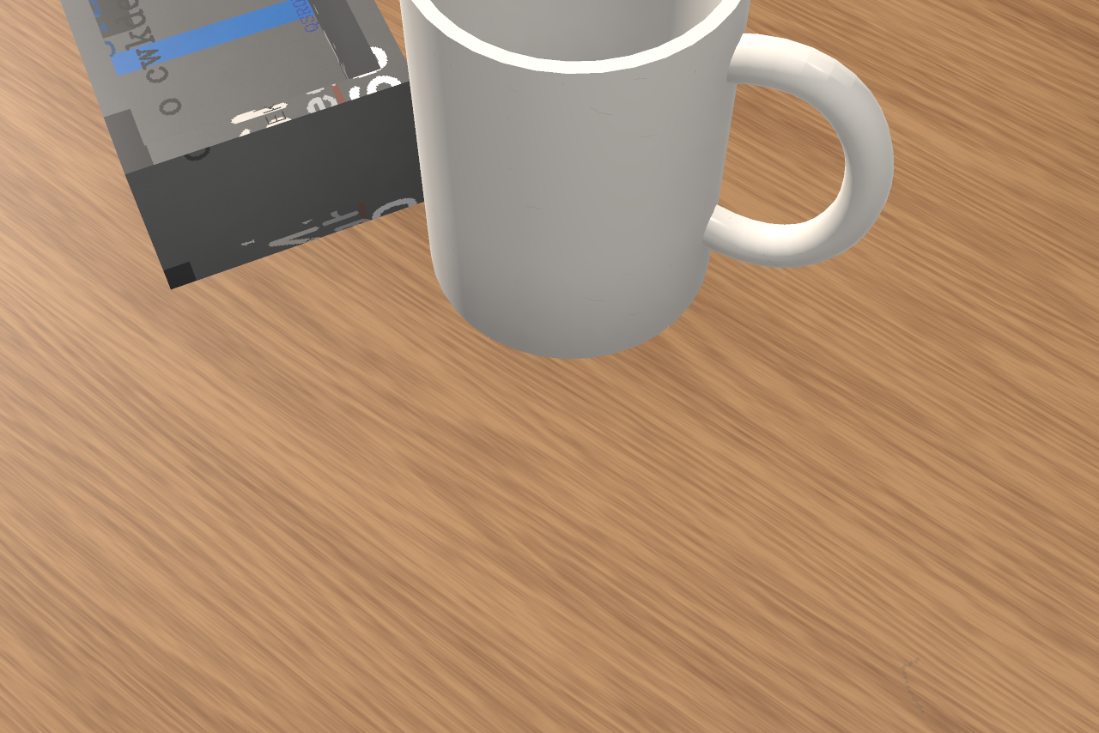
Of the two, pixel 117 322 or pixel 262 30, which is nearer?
pixel 117 322

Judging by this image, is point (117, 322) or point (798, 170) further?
point (798, 170)

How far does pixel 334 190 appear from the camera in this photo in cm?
35.5

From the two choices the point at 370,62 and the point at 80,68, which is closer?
the point at 370,62

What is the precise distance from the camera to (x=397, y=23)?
0.406 m

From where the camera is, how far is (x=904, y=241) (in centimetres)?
36.6

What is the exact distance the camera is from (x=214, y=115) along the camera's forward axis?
38.4 centimetres

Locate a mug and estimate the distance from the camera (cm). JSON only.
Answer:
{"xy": [610, 160], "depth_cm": 28.6}

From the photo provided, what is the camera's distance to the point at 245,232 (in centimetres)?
35.3

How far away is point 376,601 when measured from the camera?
316 mm

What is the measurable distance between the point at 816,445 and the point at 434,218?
0.338 feet

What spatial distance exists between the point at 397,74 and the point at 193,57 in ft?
0.287

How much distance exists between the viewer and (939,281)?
36.0 cm

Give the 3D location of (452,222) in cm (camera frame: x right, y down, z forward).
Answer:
(-2.1, -3.2, 32.2)

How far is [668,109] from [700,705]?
12.4 cm

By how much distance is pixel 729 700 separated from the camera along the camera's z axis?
0.305 m

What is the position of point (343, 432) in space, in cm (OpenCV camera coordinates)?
(-4.8, 1.5, 33.8)

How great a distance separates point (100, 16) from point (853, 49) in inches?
8.23
